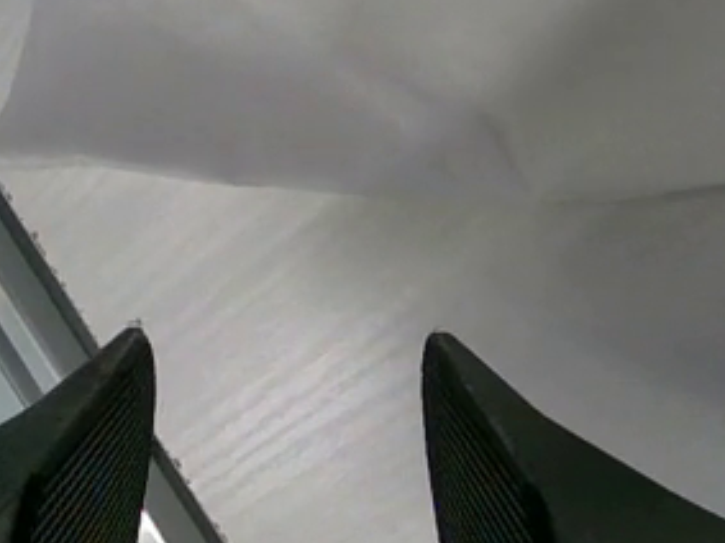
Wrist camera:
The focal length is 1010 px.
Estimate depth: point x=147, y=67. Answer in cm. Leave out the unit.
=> 18.7
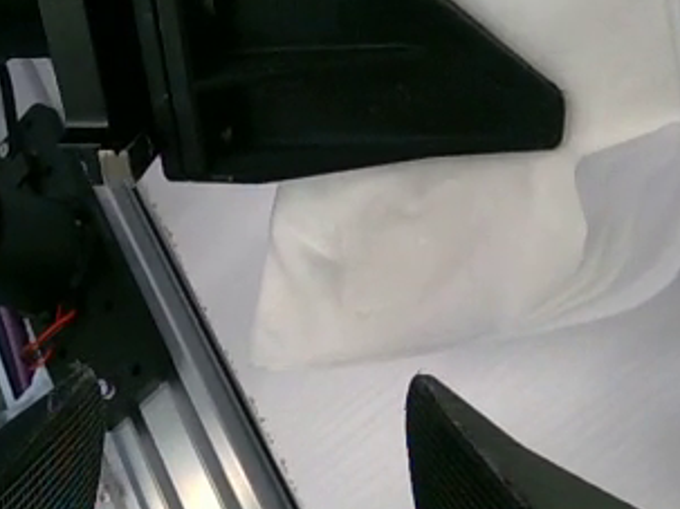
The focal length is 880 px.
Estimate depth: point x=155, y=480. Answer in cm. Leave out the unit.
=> 40.7
